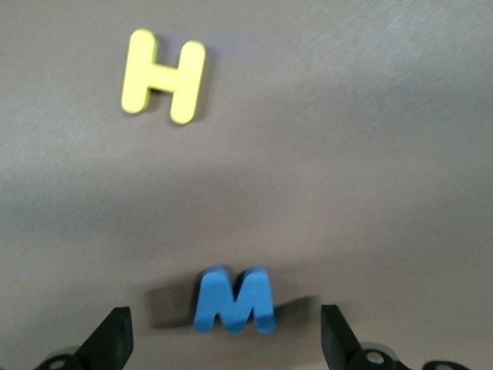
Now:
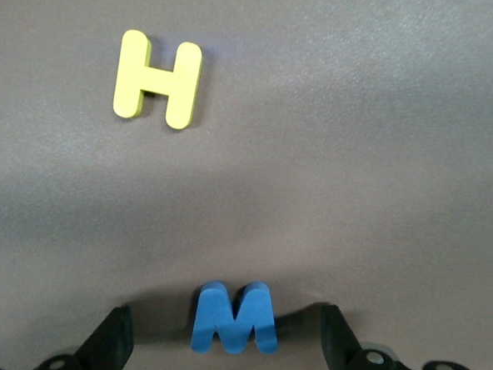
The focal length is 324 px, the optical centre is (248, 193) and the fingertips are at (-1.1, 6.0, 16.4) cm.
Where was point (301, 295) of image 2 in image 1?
[297, 279]
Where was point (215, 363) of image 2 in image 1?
[216, 343]
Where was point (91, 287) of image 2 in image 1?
[99, 273]
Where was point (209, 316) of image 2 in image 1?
[211, 298]
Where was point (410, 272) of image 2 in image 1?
[400, 257]
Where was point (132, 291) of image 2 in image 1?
[139, 275]
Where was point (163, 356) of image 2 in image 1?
[168, 336]
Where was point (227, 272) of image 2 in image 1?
[228, 257]
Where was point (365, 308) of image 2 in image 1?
[357, 292]
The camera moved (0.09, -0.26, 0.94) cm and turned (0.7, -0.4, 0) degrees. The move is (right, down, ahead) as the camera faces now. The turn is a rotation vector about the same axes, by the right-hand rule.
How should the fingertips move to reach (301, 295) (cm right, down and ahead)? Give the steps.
Same point in image 1: (297, 279)
Lens distortion: small
Without the rotation = (297, 279) rotated by (-0.7, 0.4, 0) degrees = (299, 283)
Shift in y = 283 − 295 = -12 px
Pixels from centre = 283 − 193 = 90 px
Depth = (focal length × move down − pixels from centre × move ahead) / shift = (324 × (-0.26) − 90 × 0.94) / (-12) = (-84.24 − 84.6) / (-12) = -168.84 / (-12) = 14.1 cm
Right of the camera = (x − centre x) × depth / focal length = (301 − 248) × 14.1 / 324 = 2.3 cm
Down from the camera = (y − centre y) × depth / focal length = (295 − 193) × 14.1 / 324 = 4.4 cm
Offset = (right, down, depth) − fingertips = (2.3, 4.4, 14.1) − (-1.1, 6.0, 16.4) = (3.4, -1.6, -2.3) cm
Is that point where the fingertips would close? maybe
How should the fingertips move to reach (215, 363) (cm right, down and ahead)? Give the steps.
Same point in image 1: (216, 343)
Lens distortion: small, but there's too little parallax to triangulate reliably
Estimated depth ≈ 15.2 cm
Right of the camera = (x − centre x) × depth / focal length = (215 − 248) × 15.2 / 324 = -1.5 cm
Down from the camera = (y − centre y) × depth / focal length = (363 − 193) × 15.2 / 324 = 8.0 cm
Offset = (right, down, depth) − fingertips = (-1.5, 8.0, 15.2) − (-1.1, 6.0, 16.4) = (-0.4, 2.0, -1.2) cm
Is that point where the fingertips would close? no
